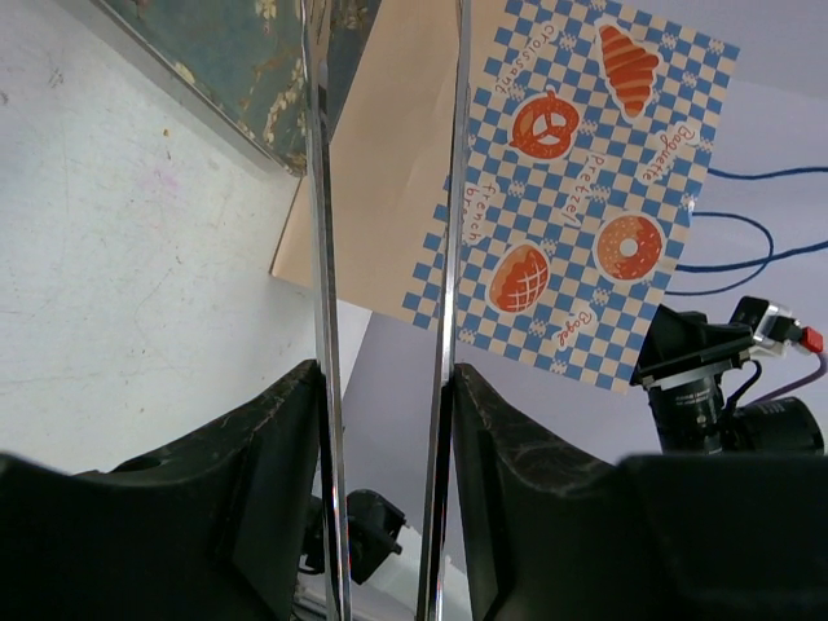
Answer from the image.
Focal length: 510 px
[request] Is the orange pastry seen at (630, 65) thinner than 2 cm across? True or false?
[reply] False
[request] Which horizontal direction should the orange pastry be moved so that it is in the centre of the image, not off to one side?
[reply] left
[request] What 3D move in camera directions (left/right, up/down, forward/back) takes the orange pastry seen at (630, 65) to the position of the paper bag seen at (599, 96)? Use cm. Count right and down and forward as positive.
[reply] -2.3, +2.3, +0.1
